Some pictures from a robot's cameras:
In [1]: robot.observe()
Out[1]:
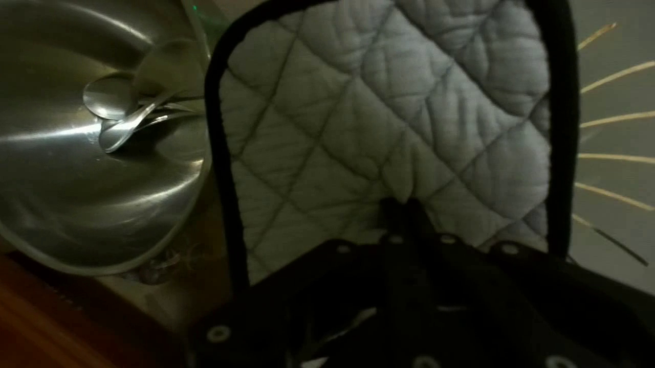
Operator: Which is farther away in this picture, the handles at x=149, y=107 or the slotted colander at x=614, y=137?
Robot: the handles
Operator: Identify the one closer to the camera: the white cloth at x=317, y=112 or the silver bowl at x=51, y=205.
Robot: the white cloth
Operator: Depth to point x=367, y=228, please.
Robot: 0.189 meters
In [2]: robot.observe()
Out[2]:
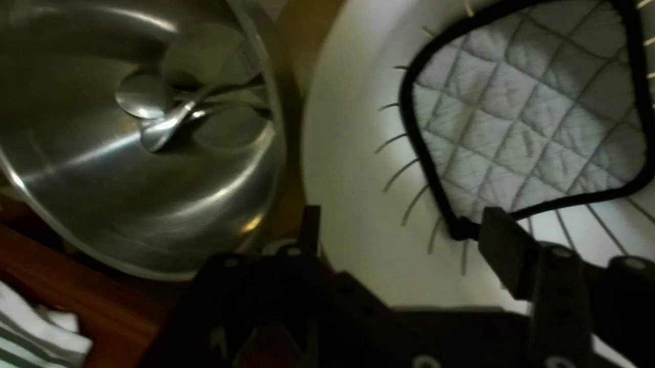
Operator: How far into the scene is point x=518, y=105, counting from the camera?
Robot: 0.264 meters
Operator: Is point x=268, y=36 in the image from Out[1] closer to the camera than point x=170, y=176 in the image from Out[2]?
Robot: yes
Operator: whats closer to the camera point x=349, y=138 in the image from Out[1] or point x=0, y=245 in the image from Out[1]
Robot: point x=349, y=138 in the image from Out[1]
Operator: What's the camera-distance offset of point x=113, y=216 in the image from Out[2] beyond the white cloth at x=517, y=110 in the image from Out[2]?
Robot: 0.062 meters
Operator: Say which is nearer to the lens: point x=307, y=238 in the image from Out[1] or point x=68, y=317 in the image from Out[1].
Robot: point x=307, y=238 in the image from Out[1]
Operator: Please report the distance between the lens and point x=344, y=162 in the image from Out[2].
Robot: 0.216 meters
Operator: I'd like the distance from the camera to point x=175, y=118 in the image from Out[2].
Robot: 0.350 meters
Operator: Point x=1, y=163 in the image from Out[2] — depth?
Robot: 0.293 meters
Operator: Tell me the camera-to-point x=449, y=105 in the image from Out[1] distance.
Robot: 0.160 meters
